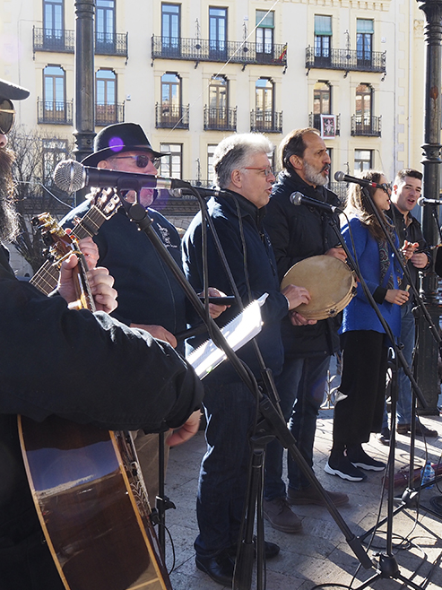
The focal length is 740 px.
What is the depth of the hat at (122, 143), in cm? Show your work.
Opposite edges: (83, 164), (162, 153)
True size across the view ≈ 27.2 cm
Size in the image = sqrt((162 - 83)^2 + (164 - 153)^2) = 80 px
Depth = focal length * true size / size in the image = 740 * 27.2 / 80 = 251.6 cm
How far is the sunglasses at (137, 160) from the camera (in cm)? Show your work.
Opposite edges: (107, 159), (161, 156)
True size across the view ≈ 17.5 cm
Size in the image = sqrt((161 - 107)^2 + (159 - 156)^2) = 54 px
Depth = focal length * true size / size in the image = 740 * 17.5 / 54 = 239.8 cm
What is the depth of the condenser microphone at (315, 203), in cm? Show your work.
Opposite edges: (290, 195), (338, 214)
True size across the view ≈ 19.4 cm
Size in the image = sqrt((338 - 290)^2 + (214 - 195)^2) = 52 px
Depth = focal length * true size / size in the image = 740 * 19.4 / 52 = 276.1 cm
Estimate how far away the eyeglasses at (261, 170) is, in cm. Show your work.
Opposite edges: (244, 168), (273, 170)
True size across the view ≈ 11.4 cm
Size in the image = sqrt((273 - 244)^2 + (170 - 168)^2) = 29 px
Depth = focal length * true size / size in the image = 740 * 11.4 / 29 = 290.9 cm
